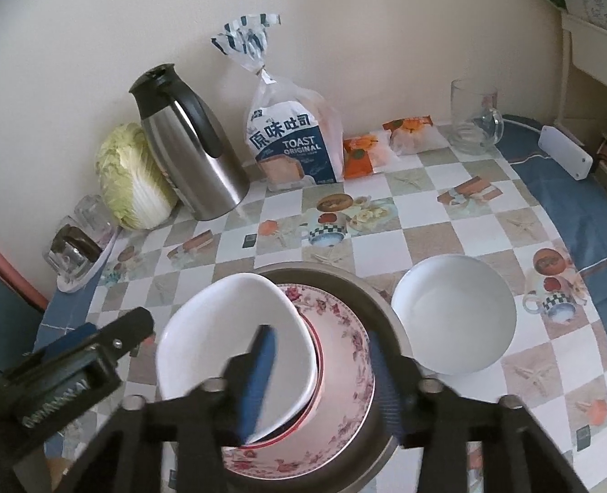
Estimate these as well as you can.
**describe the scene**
A table with a checkered, food-themed cover stands against a plain wall, with dishes stacked in a metal basin near the gripper and a white bowl to the right. Along the back are a cabbage, a steel jug, a bag of toast, small orange packets and a glass mug. Dark gripper parts show at the bottom and left edges.

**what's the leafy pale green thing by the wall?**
a head of napa cabbage

**I'd like to know the distance between the spot at (499, 60) and the grey pan at pixel (387, 321).**
0.551 metres.

**At what distance from the camera does the grey pan at pixel (387, 321) appear?**
0.210 metres.

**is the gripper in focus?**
no, it's blurry

